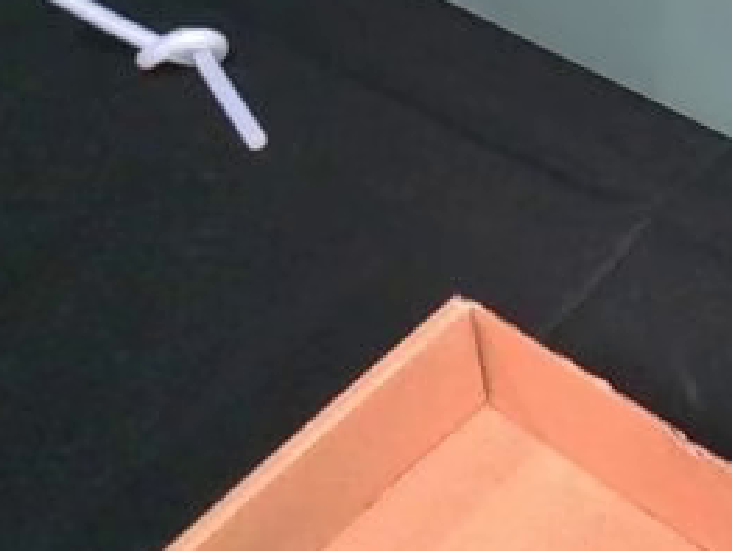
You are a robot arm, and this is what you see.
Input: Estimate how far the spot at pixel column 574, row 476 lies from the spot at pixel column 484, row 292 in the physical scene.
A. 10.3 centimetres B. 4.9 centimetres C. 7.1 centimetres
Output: C.
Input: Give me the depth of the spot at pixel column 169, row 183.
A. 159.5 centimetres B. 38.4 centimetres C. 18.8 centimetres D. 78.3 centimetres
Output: B.
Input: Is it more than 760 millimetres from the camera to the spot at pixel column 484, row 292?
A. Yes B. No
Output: B.
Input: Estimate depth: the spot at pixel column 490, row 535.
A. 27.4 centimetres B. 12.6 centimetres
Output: A.
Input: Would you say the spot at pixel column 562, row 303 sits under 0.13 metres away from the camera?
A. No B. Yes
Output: A.
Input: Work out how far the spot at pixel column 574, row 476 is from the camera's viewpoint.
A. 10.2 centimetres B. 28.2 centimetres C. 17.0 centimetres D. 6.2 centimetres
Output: B.
